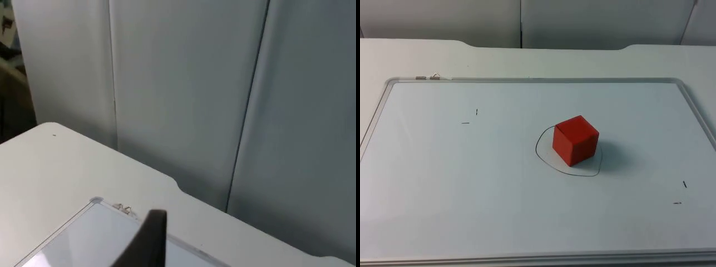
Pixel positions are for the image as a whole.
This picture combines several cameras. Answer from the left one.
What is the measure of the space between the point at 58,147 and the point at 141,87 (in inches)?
12.45

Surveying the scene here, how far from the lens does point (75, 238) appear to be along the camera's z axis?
719 millimetres

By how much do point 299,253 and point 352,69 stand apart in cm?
40.1

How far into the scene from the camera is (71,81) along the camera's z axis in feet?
3.328

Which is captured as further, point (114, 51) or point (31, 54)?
point (31, 54)

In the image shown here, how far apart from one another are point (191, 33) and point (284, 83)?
21.5 centimetres

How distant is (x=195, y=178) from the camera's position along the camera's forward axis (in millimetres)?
918

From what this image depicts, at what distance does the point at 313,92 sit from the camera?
2.042 ft

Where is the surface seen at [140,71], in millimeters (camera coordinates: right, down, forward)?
(-94, -178, 843)

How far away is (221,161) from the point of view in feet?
2.731

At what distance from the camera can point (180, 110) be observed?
829 mm

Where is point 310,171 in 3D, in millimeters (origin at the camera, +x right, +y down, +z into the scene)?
(274, 57, 704)

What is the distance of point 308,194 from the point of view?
0.735 m

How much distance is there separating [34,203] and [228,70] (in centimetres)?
53.4

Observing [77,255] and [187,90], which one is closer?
[77,255]

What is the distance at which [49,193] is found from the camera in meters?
0.827

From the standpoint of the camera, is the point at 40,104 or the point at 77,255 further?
the point at 40,104
